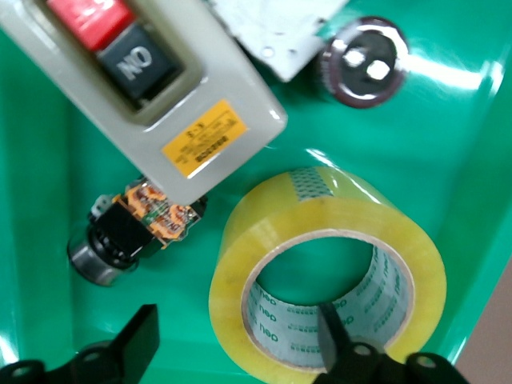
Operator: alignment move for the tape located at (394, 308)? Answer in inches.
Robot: 3 to the right, then 0 up
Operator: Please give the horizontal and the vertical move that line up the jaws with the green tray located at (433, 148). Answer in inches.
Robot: 4 to the right, then 3 up
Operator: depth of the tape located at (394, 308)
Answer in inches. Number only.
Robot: 6
